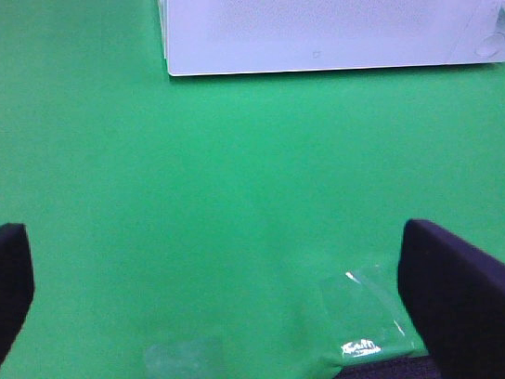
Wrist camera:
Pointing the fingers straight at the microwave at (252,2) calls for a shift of 37 millimetres to the right and 36 millimetres up.
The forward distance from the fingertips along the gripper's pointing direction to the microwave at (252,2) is 350 millimetres.
